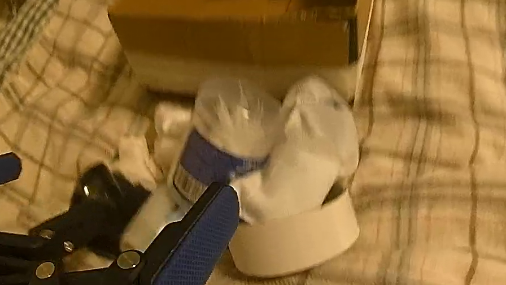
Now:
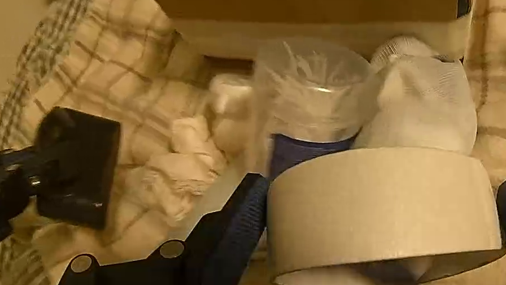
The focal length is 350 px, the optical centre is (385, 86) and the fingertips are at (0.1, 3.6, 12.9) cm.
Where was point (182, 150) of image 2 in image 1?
[131, 164]
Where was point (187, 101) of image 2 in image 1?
[130, 124]
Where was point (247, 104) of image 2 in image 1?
[183, 128]
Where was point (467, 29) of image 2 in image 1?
[358, 76]
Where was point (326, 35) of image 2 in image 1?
[248, 76]
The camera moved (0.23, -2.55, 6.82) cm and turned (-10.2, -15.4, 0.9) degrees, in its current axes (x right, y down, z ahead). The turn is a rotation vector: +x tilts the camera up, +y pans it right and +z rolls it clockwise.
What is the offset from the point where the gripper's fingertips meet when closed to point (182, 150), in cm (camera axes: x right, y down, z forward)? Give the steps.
In image 1: (131, 164)
Lens distortion: too large to triangulate
Depth ≈ 20.8 cm
Right of the camera ≈ -13.9 cm
Down from the camera ≈ 4.4 cm
Offset = (right, down, depth) - fingertips = (-13.9, 4.4, 20.8) - (0.1, 3.6, 12.9) = (-14.0, 0.8, 7.9) cm
Would the fingertips close on that exact spot? no
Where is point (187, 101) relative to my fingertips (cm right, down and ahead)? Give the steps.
In image 1: (130, 124)
Lens distortion: too large to triangulate
Depth ≈ 26.4 cm
Right of the camera ≈ -16.9 cm
Down from the camera ≈ 1.3 cm
Offset = (right, down, depth) - fingertips = (-16.9, 1.3, 26.4) - (0.1, 3.6, 12.9) = (-17.0, -2.3, 13.5) cm
Would the fingertips close on that exact spot? no
